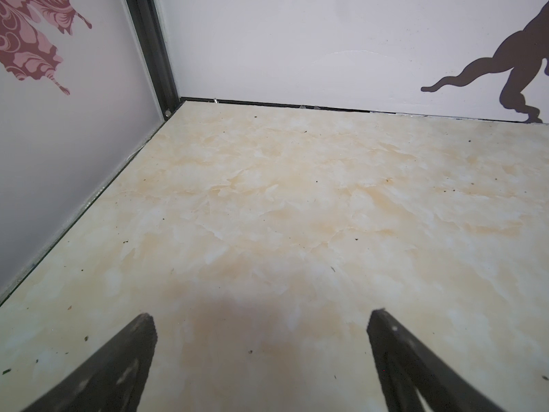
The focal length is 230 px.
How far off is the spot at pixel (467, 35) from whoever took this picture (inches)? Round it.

14 inches.

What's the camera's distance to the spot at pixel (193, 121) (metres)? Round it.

0.37 metres.

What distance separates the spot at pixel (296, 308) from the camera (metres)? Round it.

0.18 metres.

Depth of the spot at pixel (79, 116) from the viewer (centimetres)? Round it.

27 centimetres.

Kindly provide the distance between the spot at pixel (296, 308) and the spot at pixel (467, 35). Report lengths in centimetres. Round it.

44 centimetres.

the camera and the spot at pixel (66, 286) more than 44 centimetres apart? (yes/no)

No.

